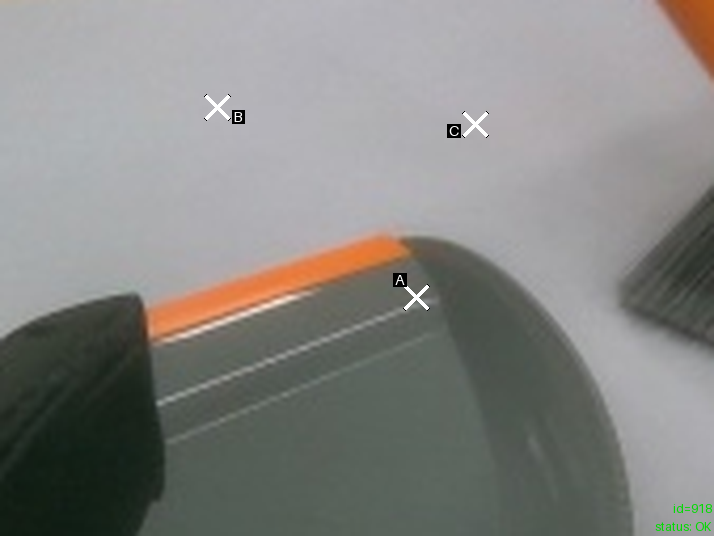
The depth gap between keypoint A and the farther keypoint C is 0.071 m.
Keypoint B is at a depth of 0.314 m.
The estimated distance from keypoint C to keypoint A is 0.094 m.
